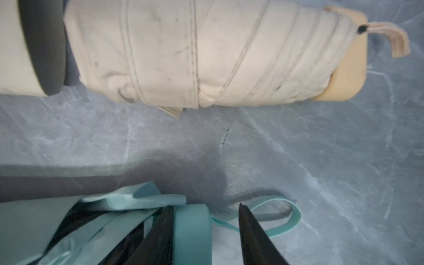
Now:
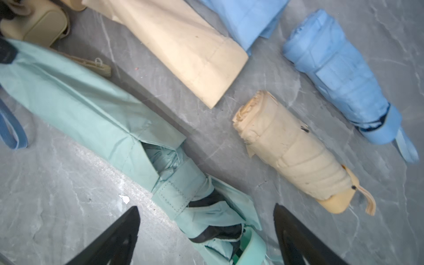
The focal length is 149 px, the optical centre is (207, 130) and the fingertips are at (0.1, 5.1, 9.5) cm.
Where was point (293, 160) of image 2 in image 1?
[222, 67]
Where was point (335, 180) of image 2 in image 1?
[323, 43]
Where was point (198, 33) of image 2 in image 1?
out of view
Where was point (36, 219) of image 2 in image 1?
out of view
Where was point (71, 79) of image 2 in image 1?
out of view
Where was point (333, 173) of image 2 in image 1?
[311, 33]
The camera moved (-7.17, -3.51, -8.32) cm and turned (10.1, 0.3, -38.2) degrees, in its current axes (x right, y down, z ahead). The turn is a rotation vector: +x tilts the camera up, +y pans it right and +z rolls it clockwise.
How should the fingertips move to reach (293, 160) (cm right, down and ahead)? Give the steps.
Match in image 1: (222, 67)
Lens distortion: small
Without the rotation = (222, 67) rotated by (-10.1, -0.3, 38.2) degrees = (246, 115)
Disparity in x = 246 − 293 = -47 px
Pixels from centre = 246 − 207 = 39 px
Depth = (focal length × move right − pixels from centre × move ahead) ÷ disparity = (149 × (-7.17) − 39 × (-8.32)) ÷ (-47) = (-1068.33 − (-324.48)) ÷ (-47) = -743.85 ÷ (-47) = 15.8 cm
Right of the camera ≈ 9.1 cm
Down from the camera ≈ 3.0 cm
Offset = (right, down, depth) − fingertips = (9.1, 3.0, 15.8) − (0.1, 5.1, 9.5) = (9.0, -2.1, 6.3) cm
Would closing now pinch that exact spot? no
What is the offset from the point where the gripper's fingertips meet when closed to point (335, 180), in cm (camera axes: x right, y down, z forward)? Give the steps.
Match in image 1: (323, 43)
Lens distortion: small, but non-square pixels can throw off triangulation
Depth ≈ 16.1 cm
Right of the camera ≈ 13.9 cm
Down from the camera ≈ 5.1 cm
Offset = (right, down, depth) − fingertips = (13.9, 5.1, 16.1) − (0.1, 5.1, 9.5) = (13.8, 0.0, 6.6) cm
Would closing now pinch that exact spot? no
